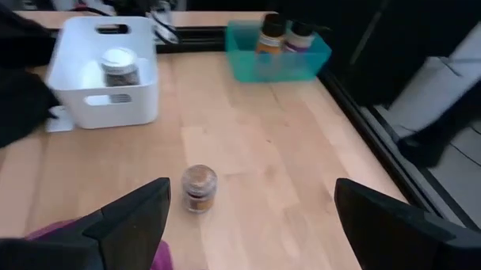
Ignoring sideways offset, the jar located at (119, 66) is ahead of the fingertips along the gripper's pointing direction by 0.241 meters.
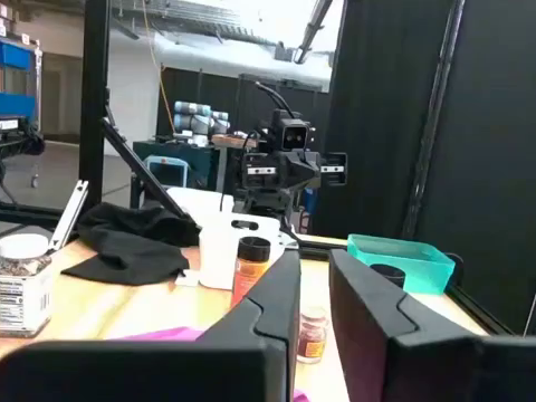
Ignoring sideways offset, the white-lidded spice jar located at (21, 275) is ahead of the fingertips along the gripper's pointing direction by 0.230 meters.
